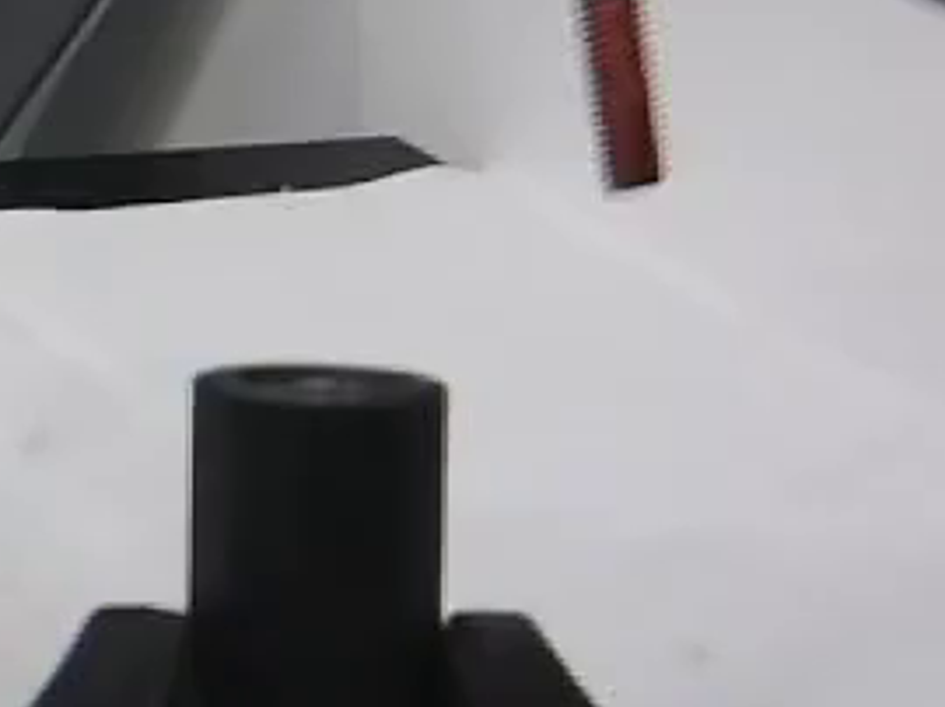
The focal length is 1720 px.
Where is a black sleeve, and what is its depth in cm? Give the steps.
Position in the image: (316, 614)
Endpoints: (189, 633), (438, 637)
Span in pixels = √((438 − 189)² + (637 − 633)²) = 249 px
Physical span ≈ 1.6 cm
Depth = focal length × physical span ÷ span in pixels = 1720 × 1.6 ÷ 249 = 11.1 cm
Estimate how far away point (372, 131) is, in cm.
102.4
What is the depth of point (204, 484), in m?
0.114
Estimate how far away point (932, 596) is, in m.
0.642
